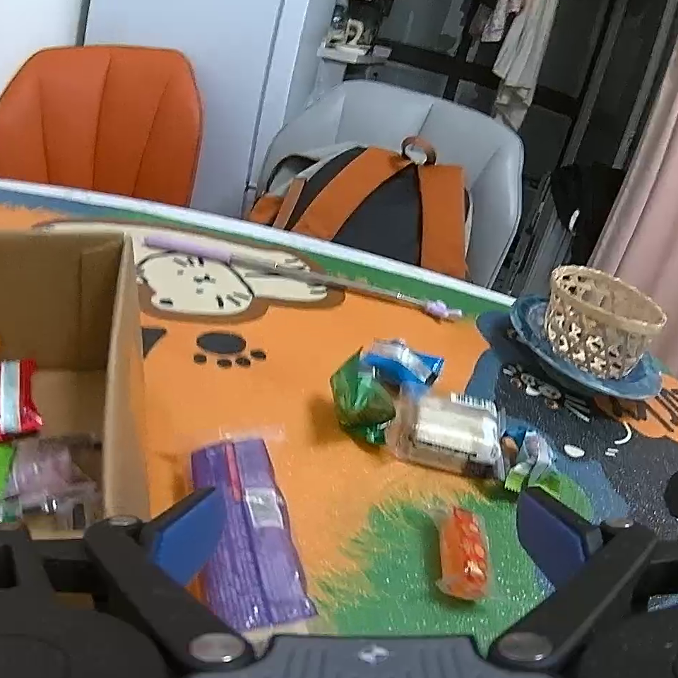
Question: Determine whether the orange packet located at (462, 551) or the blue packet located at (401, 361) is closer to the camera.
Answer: orange packet

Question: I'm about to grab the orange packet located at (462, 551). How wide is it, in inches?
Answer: 1.0

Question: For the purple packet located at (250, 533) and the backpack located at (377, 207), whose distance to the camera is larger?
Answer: backpack

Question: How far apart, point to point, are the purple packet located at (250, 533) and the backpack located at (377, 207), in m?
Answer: 0.662

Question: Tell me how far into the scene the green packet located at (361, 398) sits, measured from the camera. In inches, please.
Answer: 12.1

